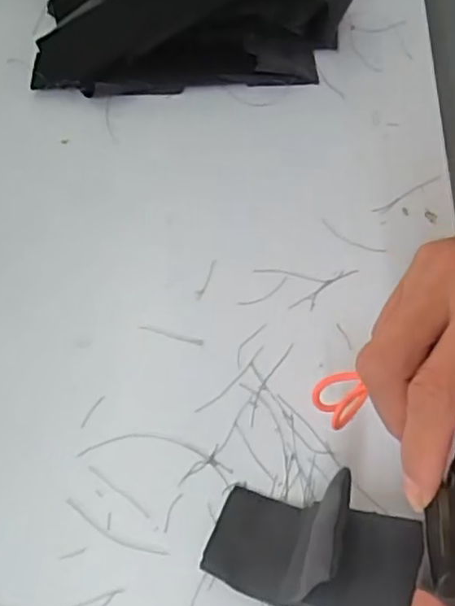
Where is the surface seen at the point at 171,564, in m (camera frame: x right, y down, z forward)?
(-0.026, 0.124, 0.324)

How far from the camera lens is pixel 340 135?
433 mm

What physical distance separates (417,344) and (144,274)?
8.68 inches

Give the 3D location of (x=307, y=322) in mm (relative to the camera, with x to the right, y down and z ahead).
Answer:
(47, 10, 375)

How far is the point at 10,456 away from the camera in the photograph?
350 millimetres

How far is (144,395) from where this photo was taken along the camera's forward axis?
0.360 m

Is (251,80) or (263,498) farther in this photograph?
(251,80)

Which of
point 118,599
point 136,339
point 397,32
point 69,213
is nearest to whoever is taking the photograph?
point 118,599

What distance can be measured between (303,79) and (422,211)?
0.131 meters

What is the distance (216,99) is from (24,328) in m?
0.202

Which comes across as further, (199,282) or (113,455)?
(199,282)

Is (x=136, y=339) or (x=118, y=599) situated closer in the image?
(x=118, y=599)

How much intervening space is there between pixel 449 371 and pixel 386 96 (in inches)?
11.96

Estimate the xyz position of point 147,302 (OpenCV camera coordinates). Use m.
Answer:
(-0.046, -0.002, 0.386)

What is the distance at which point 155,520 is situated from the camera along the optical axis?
1.096 ft

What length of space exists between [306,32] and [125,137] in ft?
0.494

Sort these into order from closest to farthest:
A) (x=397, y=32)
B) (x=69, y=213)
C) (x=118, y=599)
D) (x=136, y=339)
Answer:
(x=118, y=599) < (x=136, y=339) < (x=69, y=213) < (x=397, y=32)

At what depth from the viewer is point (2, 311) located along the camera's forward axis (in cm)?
38.8

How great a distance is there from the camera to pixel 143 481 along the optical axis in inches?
13.49

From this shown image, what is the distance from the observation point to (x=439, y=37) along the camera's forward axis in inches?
55.06

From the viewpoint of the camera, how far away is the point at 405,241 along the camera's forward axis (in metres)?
0.396

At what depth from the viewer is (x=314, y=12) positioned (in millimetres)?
435
